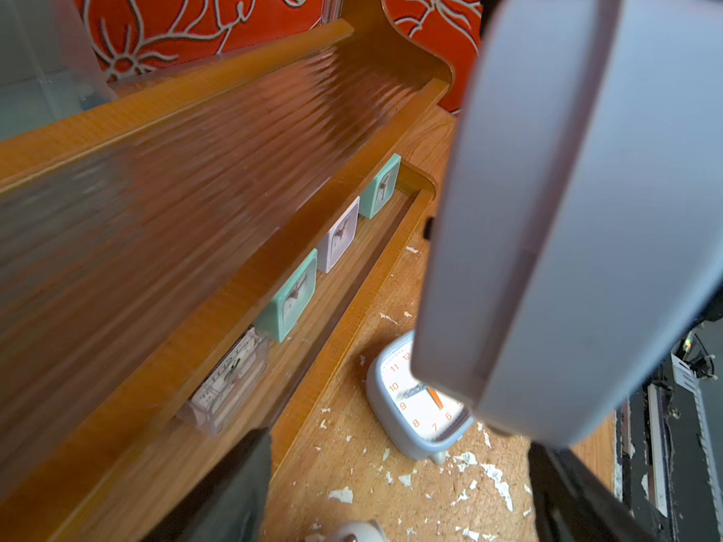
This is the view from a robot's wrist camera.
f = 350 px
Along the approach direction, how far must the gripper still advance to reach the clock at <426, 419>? It's 13.5 centimeters.
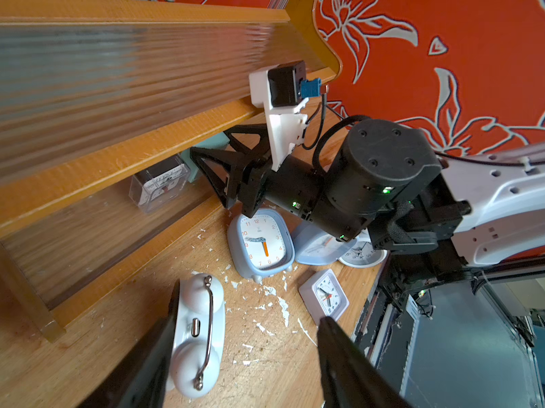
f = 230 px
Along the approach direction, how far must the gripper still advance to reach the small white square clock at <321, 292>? It's 19.2 centimeters.
